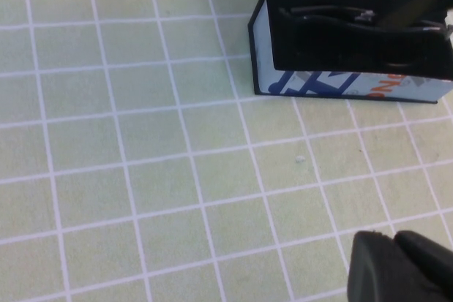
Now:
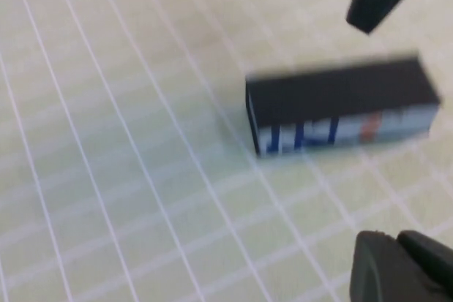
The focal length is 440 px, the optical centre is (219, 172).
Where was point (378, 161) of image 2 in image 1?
[370, 130]
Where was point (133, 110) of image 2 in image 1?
out of view
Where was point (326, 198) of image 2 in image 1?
[304, 155]
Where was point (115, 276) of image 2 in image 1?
[36, 177]
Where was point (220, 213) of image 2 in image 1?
[182, 138]
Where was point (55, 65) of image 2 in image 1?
out of view
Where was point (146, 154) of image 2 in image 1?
[110, 35]
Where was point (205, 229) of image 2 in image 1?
[159, 152]
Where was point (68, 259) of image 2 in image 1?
out of view
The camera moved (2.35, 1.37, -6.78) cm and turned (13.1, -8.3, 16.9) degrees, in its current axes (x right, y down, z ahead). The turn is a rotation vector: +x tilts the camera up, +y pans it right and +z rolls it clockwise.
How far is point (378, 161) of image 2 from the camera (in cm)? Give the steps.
Same point in image 1: (370, 130)
Lens distortion: small
With the camera's turn undone = (370, 130) rotated by (-13.1, 8.3, -16.9) degrees = (438, 176)
Shift in x = 438 - 378 = 60 px
Pixels from centre = 438 - 219 = 219 px
Depth = (focal length * move right - pixels from centre * move ahead) / shift = (440 * 2.35 - 219 * (-6.78)) / 60 = (1034 - (-1484.82)) / 60 = 2518.82 / 60 = 42.0 cm
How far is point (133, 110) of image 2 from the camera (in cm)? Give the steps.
Same point in image 1: out of view, so can't triangulate
Depth ~ 47.1 cm
